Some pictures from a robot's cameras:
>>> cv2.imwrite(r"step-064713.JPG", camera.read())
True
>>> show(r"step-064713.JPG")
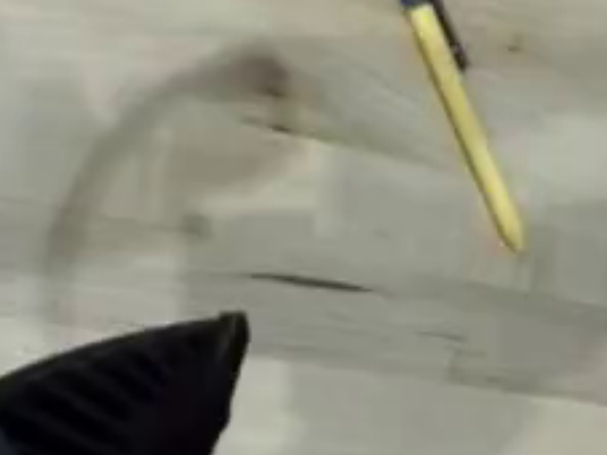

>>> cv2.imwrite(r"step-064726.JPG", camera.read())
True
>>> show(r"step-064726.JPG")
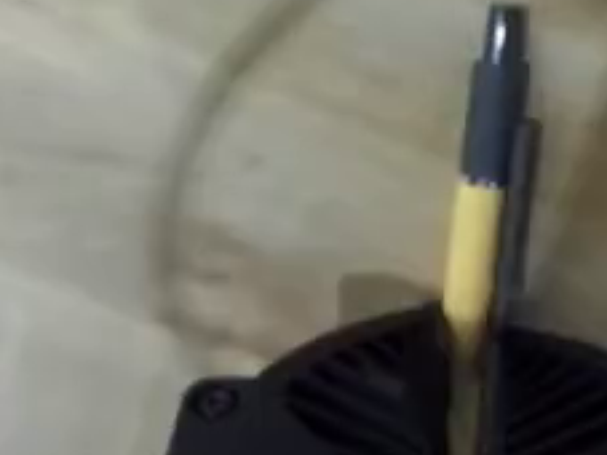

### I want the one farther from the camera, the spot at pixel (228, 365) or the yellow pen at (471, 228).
spot at pixel (228, 365)

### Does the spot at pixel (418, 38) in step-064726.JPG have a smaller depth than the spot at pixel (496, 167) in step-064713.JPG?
Yep

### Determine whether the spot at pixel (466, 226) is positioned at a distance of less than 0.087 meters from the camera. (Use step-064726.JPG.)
Nope

